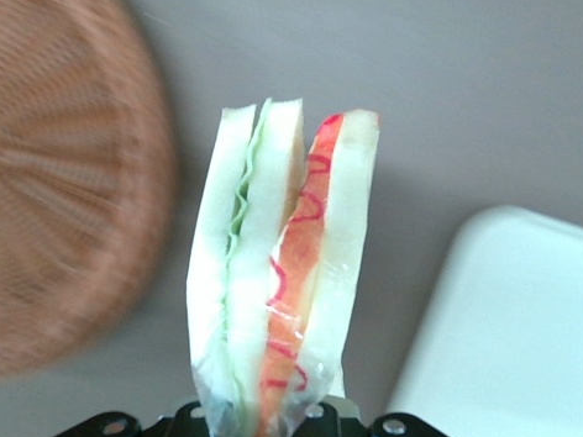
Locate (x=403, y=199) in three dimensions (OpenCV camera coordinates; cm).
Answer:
(7.2, -1.2, 30.8)

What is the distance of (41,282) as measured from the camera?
1.095ft

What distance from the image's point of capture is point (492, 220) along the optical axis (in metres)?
0.301

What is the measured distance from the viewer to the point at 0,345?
31.3 centimetres

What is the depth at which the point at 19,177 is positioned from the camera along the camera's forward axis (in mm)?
316

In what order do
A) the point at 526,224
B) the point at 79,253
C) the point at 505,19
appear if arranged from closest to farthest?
1. the point at 505,19
2. the point at 526,224
3. the point at 79,253

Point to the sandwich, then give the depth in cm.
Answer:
(279, 289), 11.6 cm

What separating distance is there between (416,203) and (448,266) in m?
0.047

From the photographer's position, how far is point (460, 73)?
287mm

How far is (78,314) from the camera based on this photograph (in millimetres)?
296

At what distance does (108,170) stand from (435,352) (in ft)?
0.816

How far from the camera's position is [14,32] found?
29.4 centimetres

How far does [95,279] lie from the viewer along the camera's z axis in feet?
1.006

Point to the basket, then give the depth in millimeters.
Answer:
[20, 164], 314 millimeters

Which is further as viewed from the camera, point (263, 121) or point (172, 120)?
point (172, 120)

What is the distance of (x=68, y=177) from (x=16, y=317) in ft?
0.337

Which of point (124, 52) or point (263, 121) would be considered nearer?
point (263, 121)

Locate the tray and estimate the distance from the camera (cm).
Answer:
(562, 362), 31.9 cm

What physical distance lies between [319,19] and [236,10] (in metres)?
0.050

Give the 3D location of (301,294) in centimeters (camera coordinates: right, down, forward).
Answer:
(0.3, 1.8, 11.5)
